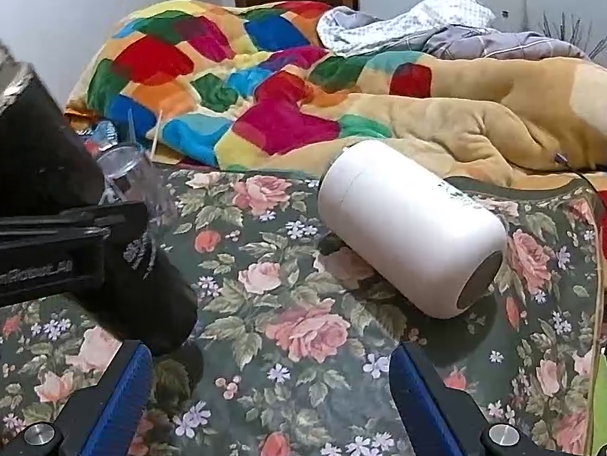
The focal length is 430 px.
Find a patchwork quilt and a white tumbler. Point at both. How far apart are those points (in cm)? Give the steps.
Patchwork quilt: pixel (280, 90), depth ≈ 72.1 cm
White tumbler: pixel (411, 235), depth ≈ 26.5 cm
Gap in the image plane ≈ 27.2 cm
Depth gap = 72.1 - 26.5 = 45.6 cm
Total distance = √(gap in the image plane² + depth gap²) = √(27.2² + 45.6²) = 53.1 cm
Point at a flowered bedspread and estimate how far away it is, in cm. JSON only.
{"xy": [294, 394], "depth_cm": 27.3}
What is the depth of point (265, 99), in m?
0.700
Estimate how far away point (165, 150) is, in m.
0.708
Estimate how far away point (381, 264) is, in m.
0.300
